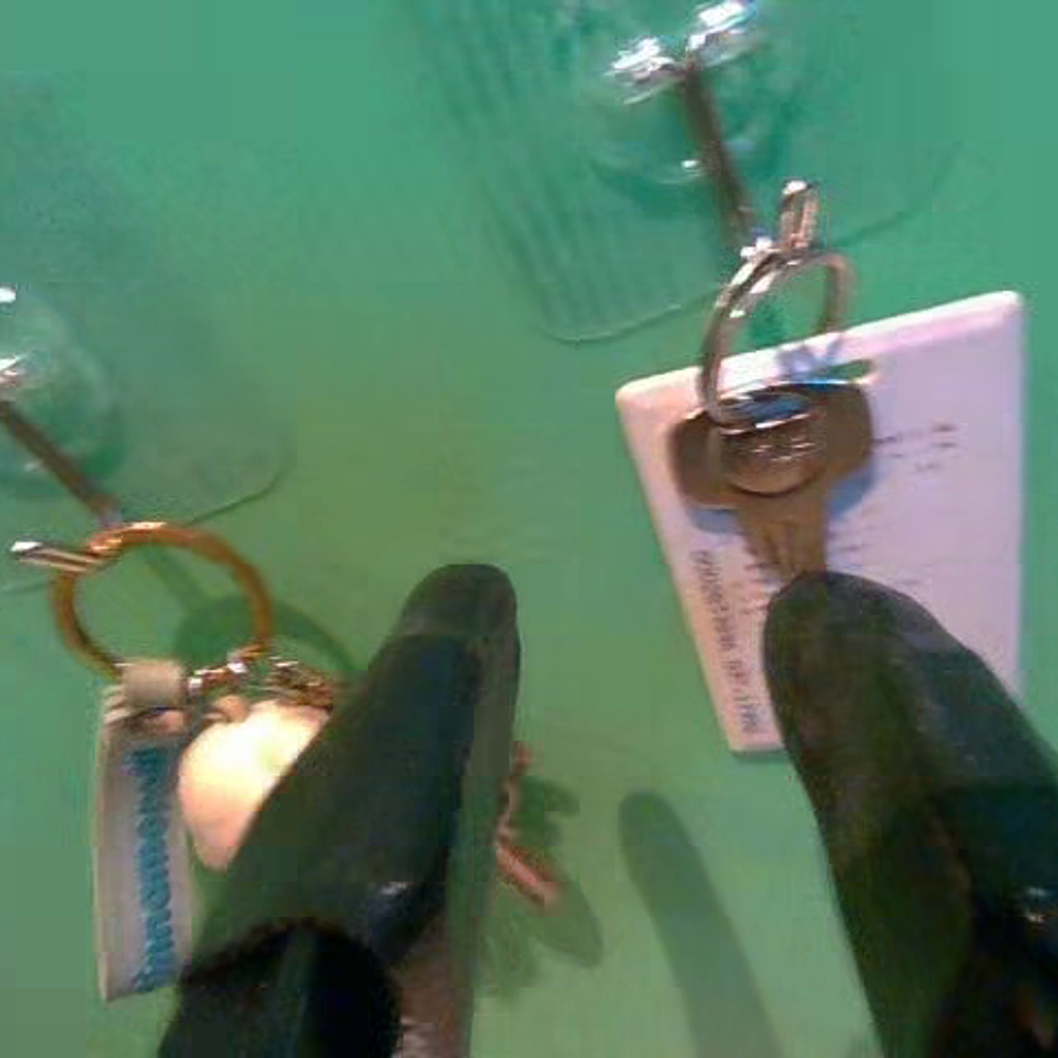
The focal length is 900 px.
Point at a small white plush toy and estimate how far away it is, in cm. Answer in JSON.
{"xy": [234, 761], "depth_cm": 13.3}
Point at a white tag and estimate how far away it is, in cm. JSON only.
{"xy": [142, 843], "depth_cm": 13.3}
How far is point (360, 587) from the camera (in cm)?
13.5
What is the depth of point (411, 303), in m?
0.111
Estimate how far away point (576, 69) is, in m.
0.097
